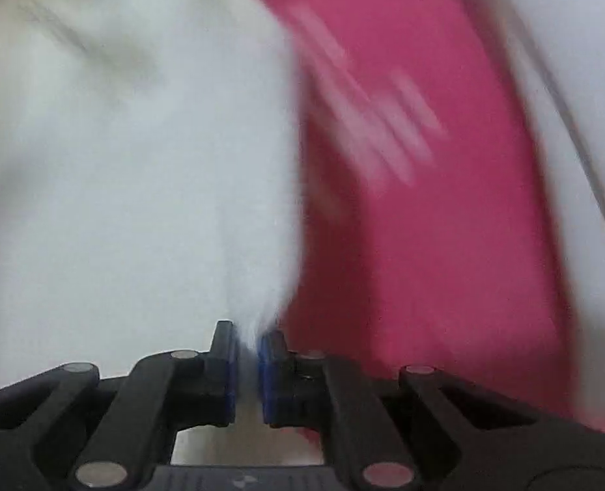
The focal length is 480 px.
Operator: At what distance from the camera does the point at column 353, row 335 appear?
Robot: Around 25 cm.
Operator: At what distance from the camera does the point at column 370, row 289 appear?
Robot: Around 25 cm.
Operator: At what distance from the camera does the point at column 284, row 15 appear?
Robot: Around 30 cm.
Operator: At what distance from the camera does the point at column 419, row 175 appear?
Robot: Around 25 cm.
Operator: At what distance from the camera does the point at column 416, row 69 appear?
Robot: Around 26 cm.
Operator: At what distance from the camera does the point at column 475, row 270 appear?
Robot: Around 23 cm.
